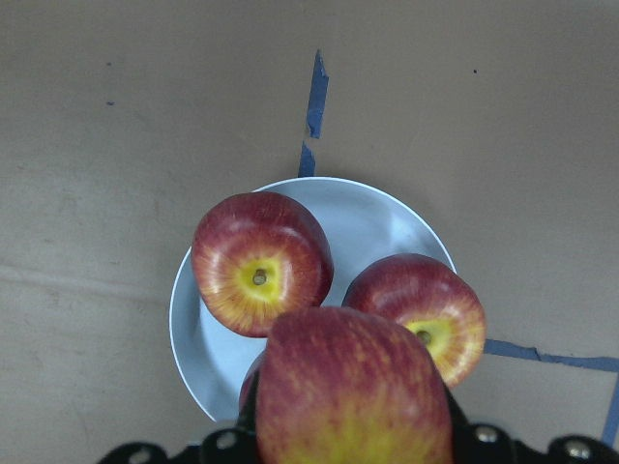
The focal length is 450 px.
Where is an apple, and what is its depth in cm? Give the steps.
Pixel: (409, 289)
Edge pixels: (369, 265), (482, 352)
Span in pixels = sqrt((482 - 369)^2 + (352 - 265)^2) = 143 px
Real span: about 7.2 cm
Distance from the camera = focal length * real span / span in pixels = 450 * 7.2 / 143 = 22.7 cm
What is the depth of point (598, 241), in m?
0.29
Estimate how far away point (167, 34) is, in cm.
27.0
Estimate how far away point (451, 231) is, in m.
0.29
